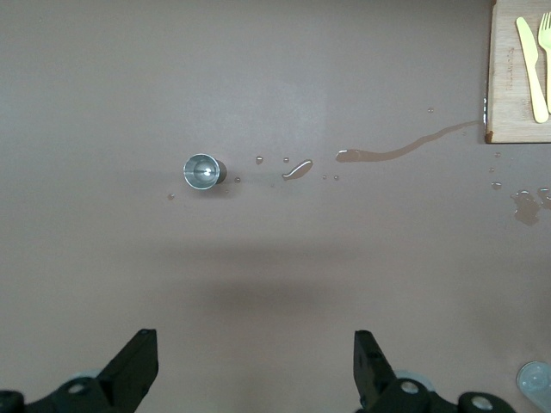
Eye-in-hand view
Input: how far away is the small metal cup near 203,170 from the camera in this shot
(A) 901 millimetres (B) 126 millimetres (C) 468 millimetres (D) 243 millimetres
Output: C
Input: how far away is the surface at 436,365 from the camera in this shot
(A) 2312 millimetres (B) 1196 millimetres (C) 618 millimetres (D) 4472 millimetres
Output: C
Input: how far away is the surface at 314,292 from the camera in this shot
(A) 1176 millimetres (B) 592 millimetres (C) 1657 millimetres (D) 835 millimetres
Output: B
Input: how far away is the surface at 176,15 from the camera in this shot
(A) 527 millimetres (B) 265 millimetres
Output: A
Input: how far away is the surface at 282,329 from the camera in this shot
(A) 320 millimetres (B) 171 millimetres (C) 598 millimetres
Output: C
Input: how far away is the surface at 105,207 from the camera in this shot
(A) 560 millimetres (B) 873 millimetres
Output: A
Input: Give me the direct distance from the surface at 314,292 to the surface at 436,365.
(A) 272 millimetres (B) 143 millimetres
Output: A
Input: What's the camera's distance to the surface at 527,344?
(A) 334 millimetres (B) 1149 millimetres (C) 619 millimetres (D) 2132 millimetres
Output: C
